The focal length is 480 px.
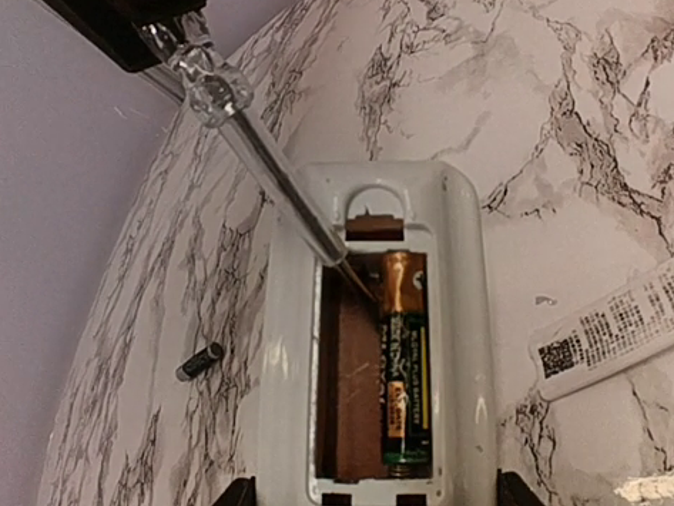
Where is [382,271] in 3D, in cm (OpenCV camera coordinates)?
(0.9, 0.4, 10.0)

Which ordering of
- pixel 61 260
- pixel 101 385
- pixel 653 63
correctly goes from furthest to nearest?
1. pixel 61 260
2. pixel 101 385
3. pixel 653 63

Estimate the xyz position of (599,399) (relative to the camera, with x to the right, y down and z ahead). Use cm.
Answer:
(7.5, 4.3, 12.1)

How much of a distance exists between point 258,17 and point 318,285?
708mm

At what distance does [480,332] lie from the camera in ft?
0.309

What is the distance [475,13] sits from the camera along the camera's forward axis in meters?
0.267

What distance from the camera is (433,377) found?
0.087 metres

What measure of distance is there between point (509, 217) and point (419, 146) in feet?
0.259

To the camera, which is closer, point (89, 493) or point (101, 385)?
point (89, 493)

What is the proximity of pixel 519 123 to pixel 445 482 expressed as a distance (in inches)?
6.56

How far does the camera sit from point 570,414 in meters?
0.125

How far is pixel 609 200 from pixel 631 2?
0.115 m

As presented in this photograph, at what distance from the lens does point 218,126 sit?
85 millimetres

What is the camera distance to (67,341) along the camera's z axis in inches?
23.07

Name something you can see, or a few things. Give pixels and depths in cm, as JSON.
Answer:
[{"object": "remote control", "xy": [463, 371], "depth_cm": 8.9}, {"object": "strip", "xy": [617, 328], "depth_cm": 12.3}, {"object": "screwdriver", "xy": [262, 161], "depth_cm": 8.8}, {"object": "table", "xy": [646, 113], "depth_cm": 15.0}]

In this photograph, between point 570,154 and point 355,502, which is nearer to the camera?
point 355,502

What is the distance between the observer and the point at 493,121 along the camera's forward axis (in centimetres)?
21.0

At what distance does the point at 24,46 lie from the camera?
2.074 ft
